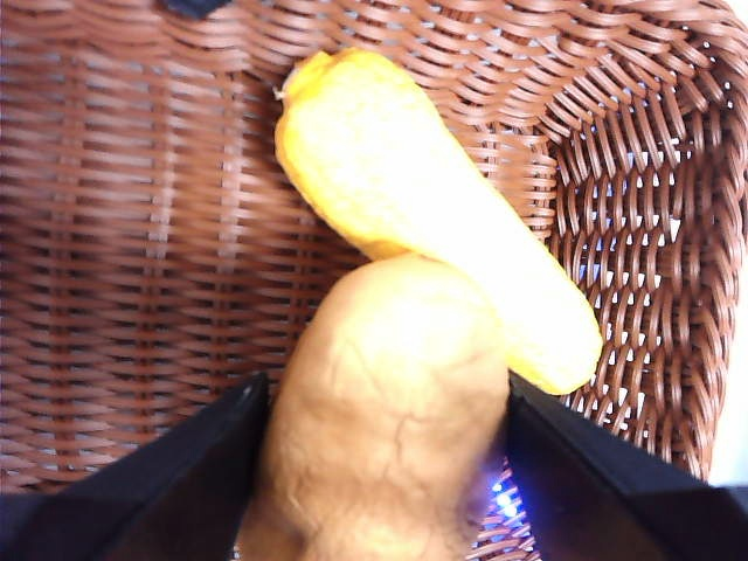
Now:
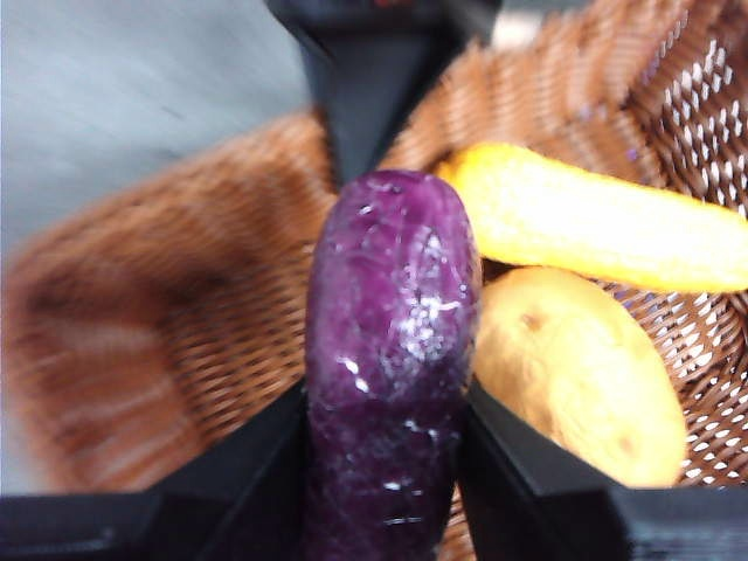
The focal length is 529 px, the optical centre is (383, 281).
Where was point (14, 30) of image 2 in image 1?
out of view
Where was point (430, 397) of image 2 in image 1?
moved
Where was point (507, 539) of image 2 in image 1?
on the gripper
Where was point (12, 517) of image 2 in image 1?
on the gripper
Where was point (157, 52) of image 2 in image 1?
out of view
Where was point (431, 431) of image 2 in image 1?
moved
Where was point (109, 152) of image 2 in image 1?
out of view
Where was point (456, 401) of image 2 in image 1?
on the gripper
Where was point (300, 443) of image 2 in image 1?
on the gripper
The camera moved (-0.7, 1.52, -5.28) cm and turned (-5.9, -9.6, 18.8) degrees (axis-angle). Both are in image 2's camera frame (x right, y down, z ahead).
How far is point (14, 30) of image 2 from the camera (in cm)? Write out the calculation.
In image 1: out of view, so can't triangulate
Estimated depth ≈ 27.4 cm
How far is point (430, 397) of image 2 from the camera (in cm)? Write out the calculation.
In image 1: it moved, so can't triangulate
Estimated depth ≈ 9.6 cm
